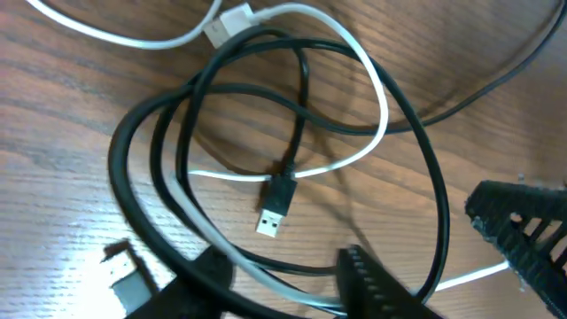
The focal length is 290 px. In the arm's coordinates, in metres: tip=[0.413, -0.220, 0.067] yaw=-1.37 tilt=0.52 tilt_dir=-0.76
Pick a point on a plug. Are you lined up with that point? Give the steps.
Plug: at (282, 185)
Going straight down, the gripper lands at: (227, 199)
Gap right in the image ≈ 0.029 m
Gap up in the image ≈ 0.007 m
Image right, in the arm's axes = (cos(yaw), sin(yaw)) = (cos(-1.37), sin(-1.37)) = (0.199, -0.980)
Image up, in the arm's axes = (-sin(yaw), cos(yaw)) = (0.980, 0.199)
Move = gap right × image right + gap up × image up = 0.029 × (0.199, -0.980) + 0.007 × (0.980, 0.199) = (0.013, -0.027) m
New position = tip + move = (0.413, -0.220) + (0.013, -0.027) = (0.426, -0.247) m
Length of the move = √(0.013² + (-0.027)²) = 0.030 m
Lined up (within 0.02 m)? 0.030 ≥ 0.02, so no
